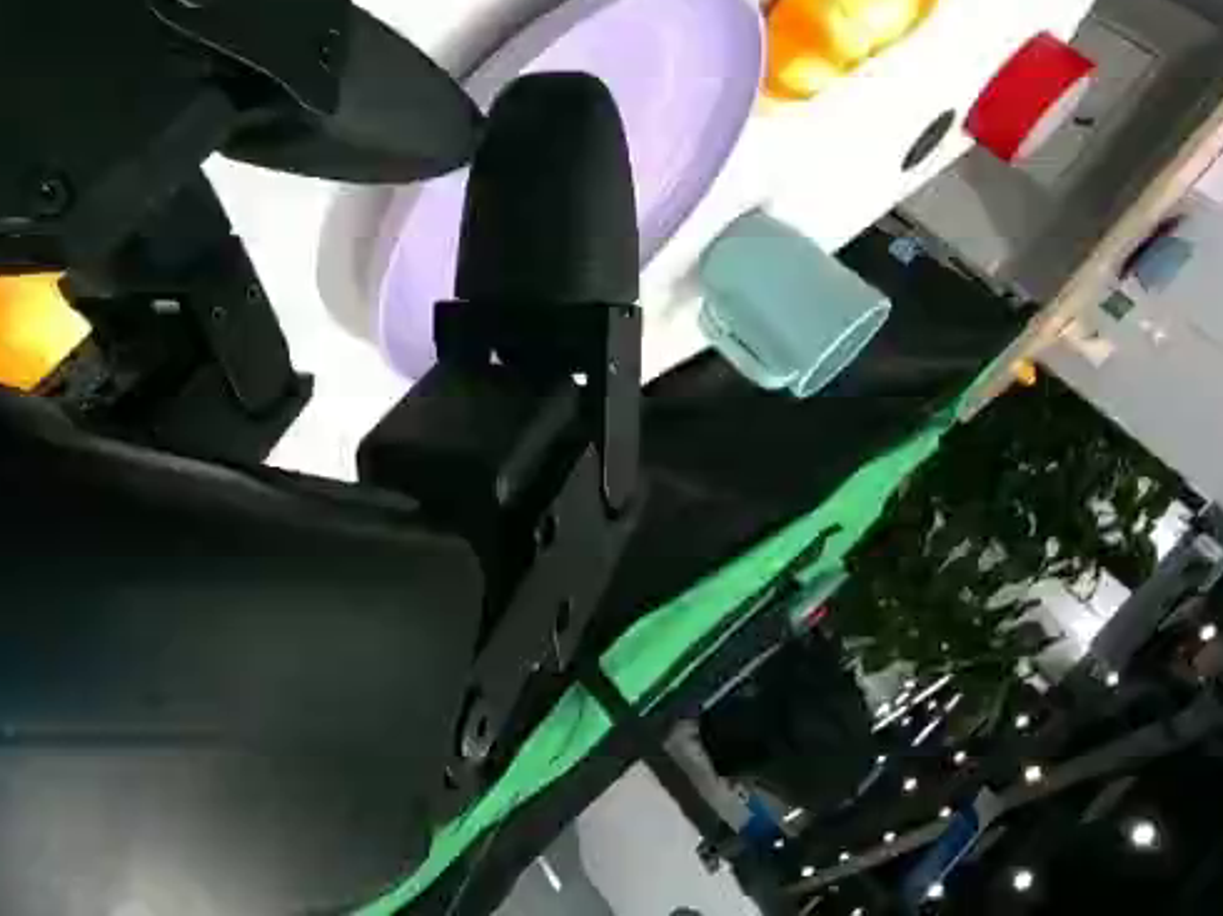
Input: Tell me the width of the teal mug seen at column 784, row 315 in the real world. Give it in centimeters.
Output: Around 11.3 centimeters across.
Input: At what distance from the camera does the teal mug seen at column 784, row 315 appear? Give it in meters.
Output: I'd estimate 0.559 meters.
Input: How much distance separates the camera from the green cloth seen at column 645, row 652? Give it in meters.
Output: Its depth is about 0.982 meters.
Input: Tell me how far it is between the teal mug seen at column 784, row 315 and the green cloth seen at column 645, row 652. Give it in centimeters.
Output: I get 54.0 centimeters.
